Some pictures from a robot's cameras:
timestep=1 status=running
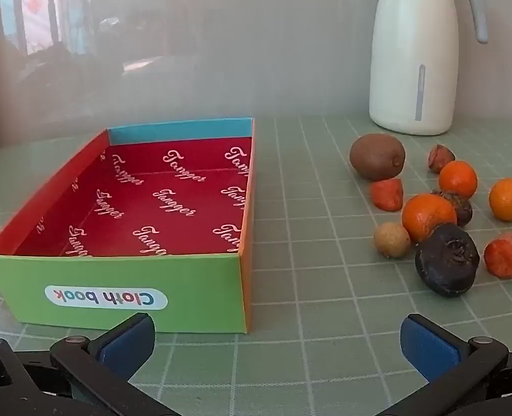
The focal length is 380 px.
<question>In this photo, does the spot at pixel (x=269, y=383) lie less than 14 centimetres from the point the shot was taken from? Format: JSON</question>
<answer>{"answer": false}</answer>
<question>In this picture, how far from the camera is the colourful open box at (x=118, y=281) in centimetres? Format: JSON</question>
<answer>{"answer_cm": 18}</answer>
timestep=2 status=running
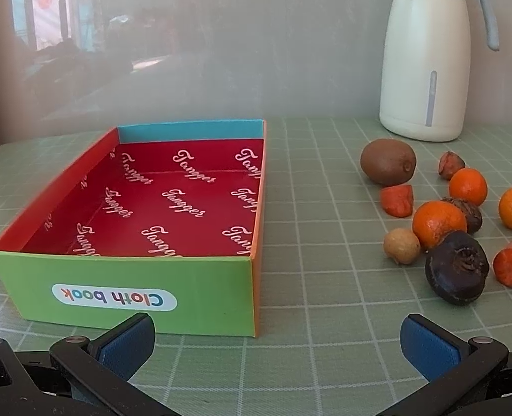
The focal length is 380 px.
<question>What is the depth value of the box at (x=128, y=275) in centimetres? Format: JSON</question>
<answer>{"answer_cm": 18}</answer>
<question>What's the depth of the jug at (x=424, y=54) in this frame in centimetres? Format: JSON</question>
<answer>{"answer_cm": 42}</answer>
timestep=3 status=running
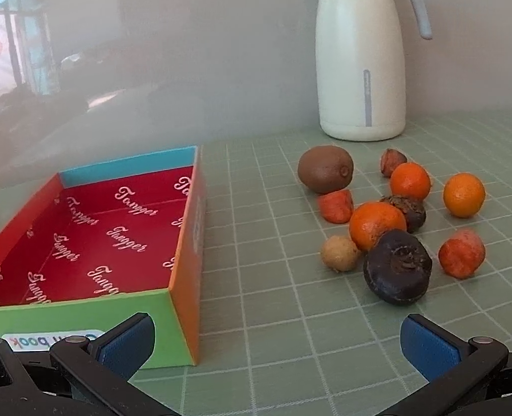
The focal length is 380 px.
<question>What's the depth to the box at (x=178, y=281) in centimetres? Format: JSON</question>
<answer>{"answer_cm": 19}</answer>
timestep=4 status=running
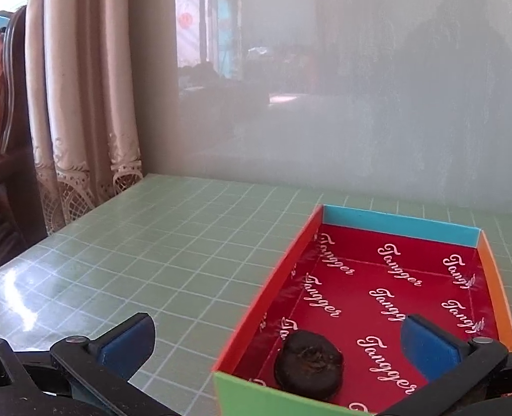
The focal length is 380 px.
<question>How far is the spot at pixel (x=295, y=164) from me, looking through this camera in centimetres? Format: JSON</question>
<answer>{"answer_cm": 60}</answer>
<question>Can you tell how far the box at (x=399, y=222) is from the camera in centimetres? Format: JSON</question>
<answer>{"answer_cm": 34}</answer>
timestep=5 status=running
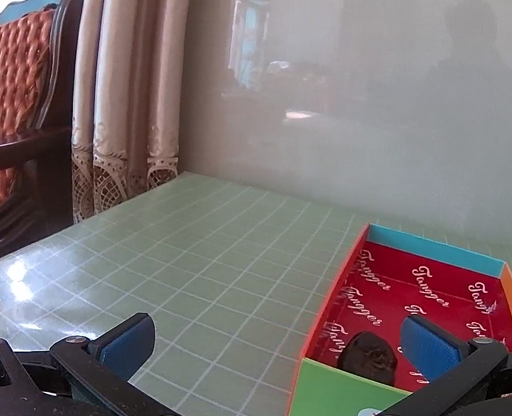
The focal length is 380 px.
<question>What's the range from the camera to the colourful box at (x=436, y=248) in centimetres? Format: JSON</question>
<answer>{"answer_cm": 36}</answer>
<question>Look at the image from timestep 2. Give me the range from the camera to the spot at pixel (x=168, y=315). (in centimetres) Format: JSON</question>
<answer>{"answer_cm": 19}</answer>
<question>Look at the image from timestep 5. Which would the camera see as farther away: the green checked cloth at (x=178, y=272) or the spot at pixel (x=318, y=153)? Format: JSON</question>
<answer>{"answer": "spot at pixel (x=318, y=153)"}</answer>
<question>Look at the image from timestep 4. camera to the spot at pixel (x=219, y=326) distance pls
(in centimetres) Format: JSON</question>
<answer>{"answer_cm": 28}</answer>
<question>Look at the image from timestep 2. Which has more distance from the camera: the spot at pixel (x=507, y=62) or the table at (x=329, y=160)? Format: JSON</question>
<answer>{"answer": "spot at pixel (x=507, y=62)"}</answer>
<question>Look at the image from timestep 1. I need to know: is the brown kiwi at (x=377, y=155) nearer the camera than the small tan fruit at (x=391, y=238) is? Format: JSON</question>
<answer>{"answer": false}</answer>
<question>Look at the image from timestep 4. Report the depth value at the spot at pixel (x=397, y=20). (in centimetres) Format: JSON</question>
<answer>{"answer_cm": 46}</answer>
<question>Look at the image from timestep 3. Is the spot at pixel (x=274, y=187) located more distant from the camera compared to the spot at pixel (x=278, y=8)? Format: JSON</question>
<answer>{"answer": false}</answer>
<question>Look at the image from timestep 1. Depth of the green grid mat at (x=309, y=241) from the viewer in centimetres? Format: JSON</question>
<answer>{"answer_cm": 28}</answer>
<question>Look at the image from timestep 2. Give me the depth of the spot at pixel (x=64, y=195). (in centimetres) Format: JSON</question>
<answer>{"answer_cm": 28}</answer>
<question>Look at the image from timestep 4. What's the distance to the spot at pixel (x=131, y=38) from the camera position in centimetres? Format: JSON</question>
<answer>{"answer_cm": 63}</answer>
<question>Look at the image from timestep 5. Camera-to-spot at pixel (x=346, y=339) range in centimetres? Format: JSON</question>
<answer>{"answer_cm": 29}</answer>
